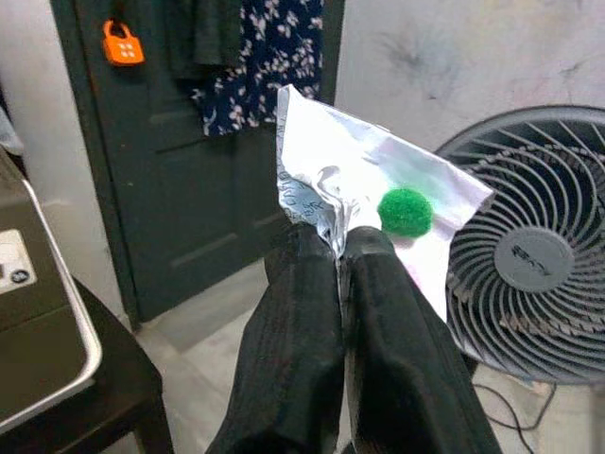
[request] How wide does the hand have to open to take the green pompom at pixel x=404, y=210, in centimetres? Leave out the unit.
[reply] 2.0
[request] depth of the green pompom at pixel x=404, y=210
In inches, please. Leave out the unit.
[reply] 5.2
